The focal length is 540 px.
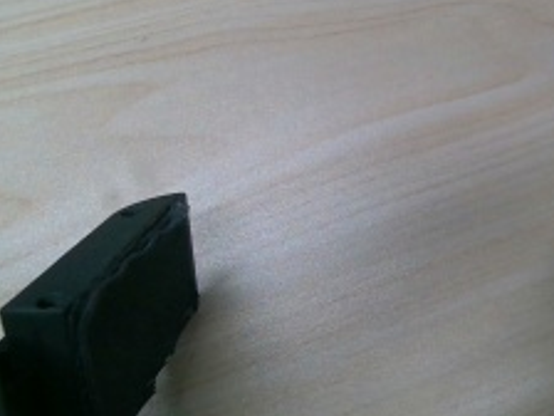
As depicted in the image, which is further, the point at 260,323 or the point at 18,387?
the point at 260,323

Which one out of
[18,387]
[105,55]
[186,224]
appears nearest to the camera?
[18,387]

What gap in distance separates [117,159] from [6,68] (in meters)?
0.042

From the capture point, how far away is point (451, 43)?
12.8cm

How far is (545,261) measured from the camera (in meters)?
0.100

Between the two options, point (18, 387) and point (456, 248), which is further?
point (456, 248)

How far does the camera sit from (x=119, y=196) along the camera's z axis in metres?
0.120

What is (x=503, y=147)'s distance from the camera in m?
0.112

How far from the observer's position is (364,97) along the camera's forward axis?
0.123 meters

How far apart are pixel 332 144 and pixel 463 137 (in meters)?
0.029

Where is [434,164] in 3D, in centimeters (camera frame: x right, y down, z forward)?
(3.4, -0.9, 11.3)

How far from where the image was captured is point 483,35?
0.127 meters

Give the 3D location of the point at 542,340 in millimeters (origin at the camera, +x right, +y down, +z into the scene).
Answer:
(49, 25, 93)

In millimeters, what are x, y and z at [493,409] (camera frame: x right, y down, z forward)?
(38, 35, 90)

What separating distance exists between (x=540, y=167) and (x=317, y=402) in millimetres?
67

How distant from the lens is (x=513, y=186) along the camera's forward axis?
108mm

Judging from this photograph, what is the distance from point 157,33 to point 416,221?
82 millimetres

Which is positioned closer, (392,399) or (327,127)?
(392,399)

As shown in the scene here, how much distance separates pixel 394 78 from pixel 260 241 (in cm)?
5.1

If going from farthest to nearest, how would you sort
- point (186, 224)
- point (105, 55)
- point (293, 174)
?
point (105, 55) → point (293, 174) → point (186, 224)

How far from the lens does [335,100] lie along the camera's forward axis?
0.124 meters

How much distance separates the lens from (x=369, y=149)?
11.7 cm
